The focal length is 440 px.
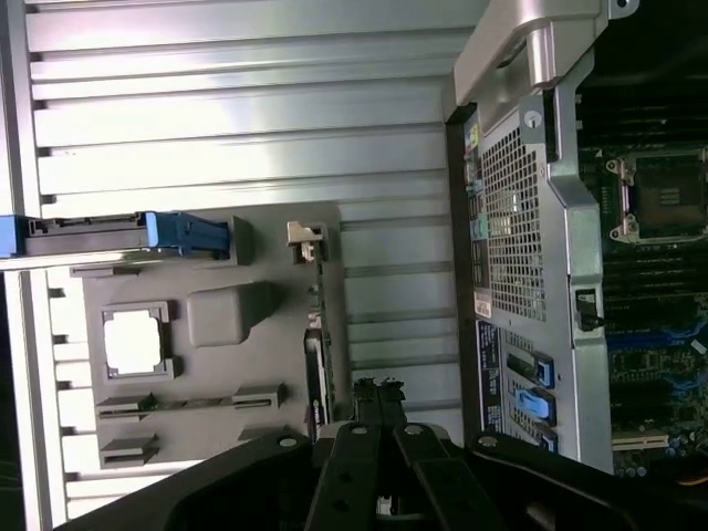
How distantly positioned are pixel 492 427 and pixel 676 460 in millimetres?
152

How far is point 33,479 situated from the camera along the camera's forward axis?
0.37m

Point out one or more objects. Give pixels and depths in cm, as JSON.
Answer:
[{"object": "thin dark strip", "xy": [318, 344], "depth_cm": 29.2}]

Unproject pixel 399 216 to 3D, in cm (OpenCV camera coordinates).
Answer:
(4.0, -4.6, 36.9)

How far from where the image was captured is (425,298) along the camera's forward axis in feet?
1.22

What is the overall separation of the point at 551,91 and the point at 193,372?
12.88 inches

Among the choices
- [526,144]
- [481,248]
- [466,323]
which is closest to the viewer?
[526,144]

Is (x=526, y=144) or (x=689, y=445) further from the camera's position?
(x=689, y=445)

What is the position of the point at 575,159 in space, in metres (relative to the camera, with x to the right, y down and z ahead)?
(0.112, -0.056, 0.218)

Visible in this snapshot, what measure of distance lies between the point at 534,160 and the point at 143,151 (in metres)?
0.31

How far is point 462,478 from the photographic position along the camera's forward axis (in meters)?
0.08

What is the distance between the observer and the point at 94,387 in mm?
362

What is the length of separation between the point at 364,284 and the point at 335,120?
141mm

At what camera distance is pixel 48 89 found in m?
0.37

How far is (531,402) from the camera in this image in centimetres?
24.1

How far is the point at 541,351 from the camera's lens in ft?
0.79

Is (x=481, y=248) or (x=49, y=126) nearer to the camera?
(x=481, y=248)

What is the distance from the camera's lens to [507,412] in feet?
1.15
